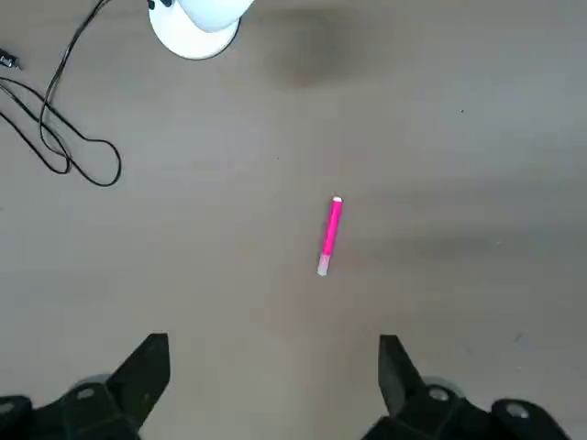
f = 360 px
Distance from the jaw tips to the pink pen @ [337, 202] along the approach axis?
It's 42.7 centimeters.
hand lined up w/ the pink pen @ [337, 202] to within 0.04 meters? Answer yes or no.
no
